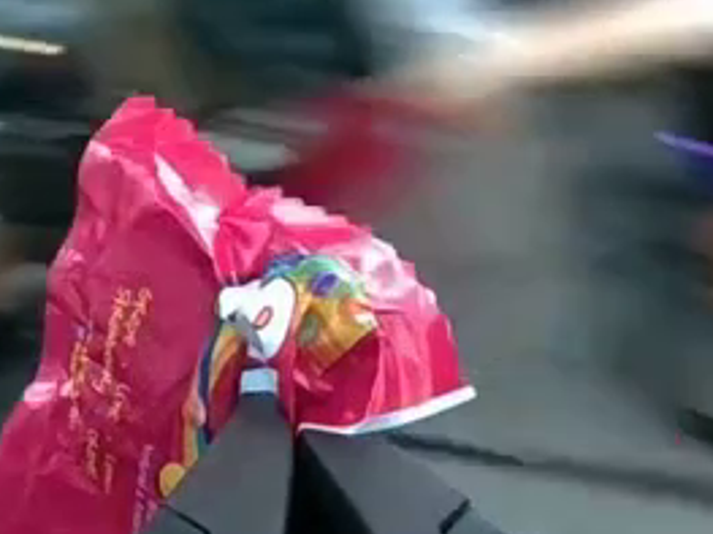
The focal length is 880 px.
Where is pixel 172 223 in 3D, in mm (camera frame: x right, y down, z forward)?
(-25, -6, 117)

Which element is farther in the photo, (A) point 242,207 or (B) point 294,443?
(A) point 242,207

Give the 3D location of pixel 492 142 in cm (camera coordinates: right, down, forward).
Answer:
(71.3, -67.9, 499.1)

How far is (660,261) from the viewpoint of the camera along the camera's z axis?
8.566ft

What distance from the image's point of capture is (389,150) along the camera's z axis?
4695mm

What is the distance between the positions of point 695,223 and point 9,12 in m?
2.768

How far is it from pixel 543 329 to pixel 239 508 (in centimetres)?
285.9

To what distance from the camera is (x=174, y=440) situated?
0.380ft

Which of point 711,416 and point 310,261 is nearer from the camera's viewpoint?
point 310,261

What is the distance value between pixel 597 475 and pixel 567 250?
4.594 feet

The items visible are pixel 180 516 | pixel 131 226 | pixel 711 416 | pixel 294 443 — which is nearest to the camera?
pixel 180 516

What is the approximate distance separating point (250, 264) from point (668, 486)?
6.774 ft

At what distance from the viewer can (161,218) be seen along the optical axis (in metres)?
0.117

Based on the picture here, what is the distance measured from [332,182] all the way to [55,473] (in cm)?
441.7

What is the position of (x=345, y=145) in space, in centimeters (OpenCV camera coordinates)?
(-7.2, -61.9, 453.1)

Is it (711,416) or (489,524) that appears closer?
(489,524)

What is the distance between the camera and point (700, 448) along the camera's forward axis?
2109 millimetres

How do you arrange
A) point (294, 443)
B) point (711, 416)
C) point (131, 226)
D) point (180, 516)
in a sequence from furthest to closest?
1. point (711, 416)
2. point (131, 226)
3. point (294, 443)
4. point (180, 516)

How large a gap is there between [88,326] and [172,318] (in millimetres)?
15

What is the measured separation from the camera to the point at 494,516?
2074mm

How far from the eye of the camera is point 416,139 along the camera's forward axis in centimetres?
480.5

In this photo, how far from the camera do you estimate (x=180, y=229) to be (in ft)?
0.381

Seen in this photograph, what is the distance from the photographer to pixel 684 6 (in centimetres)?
231.7
